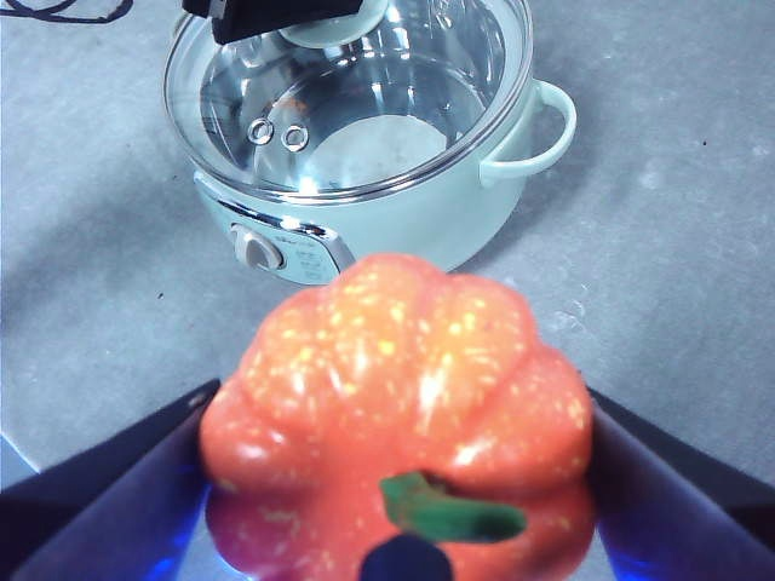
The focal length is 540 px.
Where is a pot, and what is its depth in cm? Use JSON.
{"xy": [400, 225], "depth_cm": 32.9}
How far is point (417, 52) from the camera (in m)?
0.43
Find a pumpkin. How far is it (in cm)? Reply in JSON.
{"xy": [400, 398], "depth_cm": 8.8}
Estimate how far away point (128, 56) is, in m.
0.60
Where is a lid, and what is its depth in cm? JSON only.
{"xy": [365, 98], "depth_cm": 47.1}
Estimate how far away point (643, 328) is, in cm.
38.9
